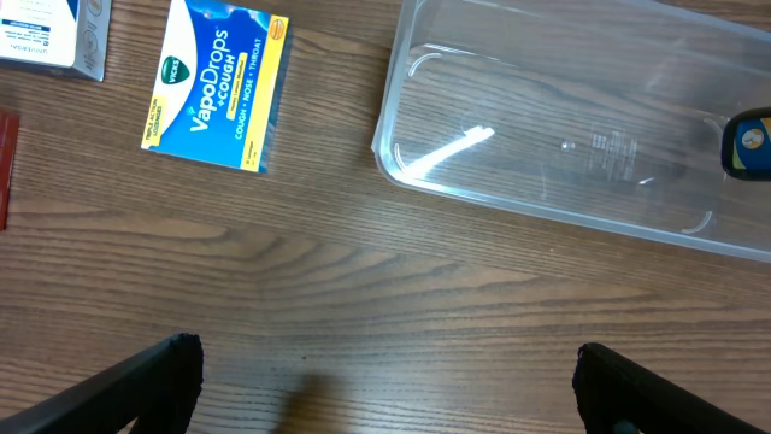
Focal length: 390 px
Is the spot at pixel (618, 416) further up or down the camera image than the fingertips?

down

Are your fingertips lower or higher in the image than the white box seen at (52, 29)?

lower

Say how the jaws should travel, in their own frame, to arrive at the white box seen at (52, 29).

left by 217 mm / up by 71 mm / forward by 209 mm

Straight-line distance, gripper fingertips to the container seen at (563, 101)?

301 mm

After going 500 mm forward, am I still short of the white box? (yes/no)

no

